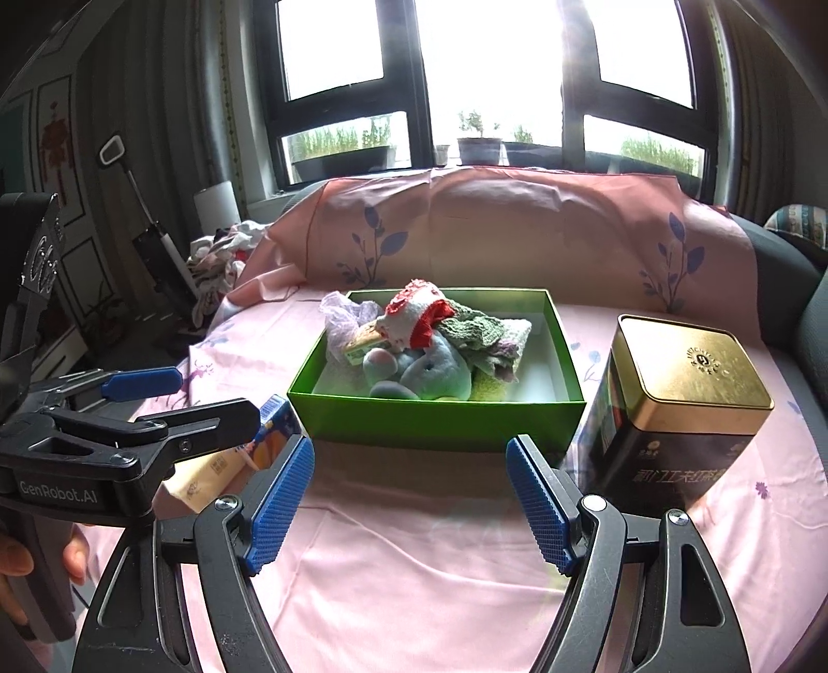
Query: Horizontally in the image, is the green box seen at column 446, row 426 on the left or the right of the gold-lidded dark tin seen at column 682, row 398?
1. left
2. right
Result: 1. left
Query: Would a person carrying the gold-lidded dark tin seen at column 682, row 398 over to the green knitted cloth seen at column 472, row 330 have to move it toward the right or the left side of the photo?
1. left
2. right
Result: 1. left
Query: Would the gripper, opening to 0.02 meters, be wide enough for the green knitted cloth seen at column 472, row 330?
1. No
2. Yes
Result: 1. No
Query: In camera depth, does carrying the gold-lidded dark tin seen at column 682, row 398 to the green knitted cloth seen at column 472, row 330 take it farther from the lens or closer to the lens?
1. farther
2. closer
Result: 1. farther
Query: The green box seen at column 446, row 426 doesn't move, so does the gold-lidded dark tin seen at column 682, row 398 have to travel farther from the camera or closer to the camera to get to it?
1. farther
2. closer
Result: 1. farther
